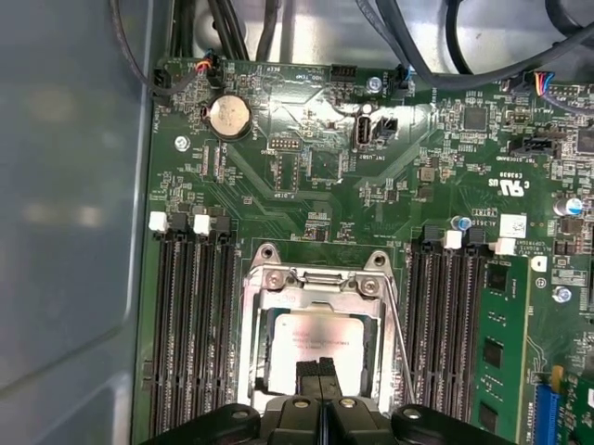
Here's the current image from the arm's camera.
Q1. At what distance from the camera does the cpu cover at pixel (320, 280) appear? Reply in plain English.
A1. The depth of the cpu cover at pixel (320, 280) is 17.8 centimeters.

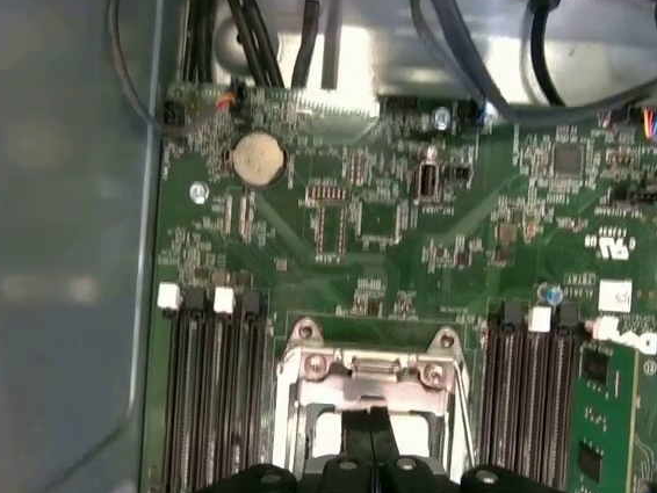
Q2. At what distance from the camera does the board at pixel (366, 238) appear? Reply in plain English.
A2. The depth of the board at pixel (366, 238) is 18.3 centimeters.

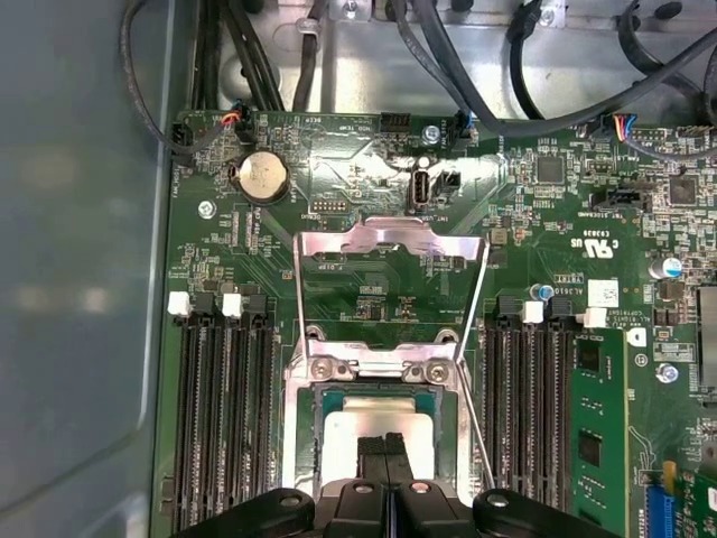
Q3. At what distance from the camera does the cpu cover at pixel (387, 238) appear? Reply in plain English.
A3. The depth of the cpu cover at pixel (387, 238) is 13.6 centimeters.

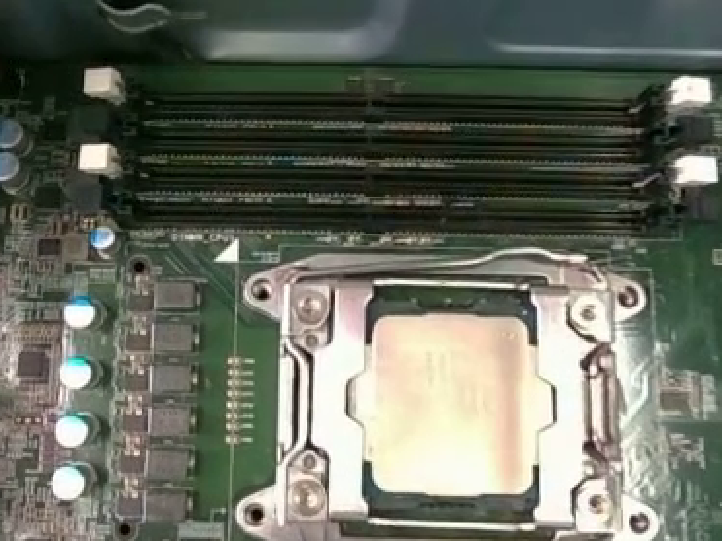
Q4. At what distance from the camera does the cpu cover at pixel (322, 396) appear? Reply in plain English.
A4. The depth of the cpu cover at pixel (322, 396) is 18.8 centimeters.

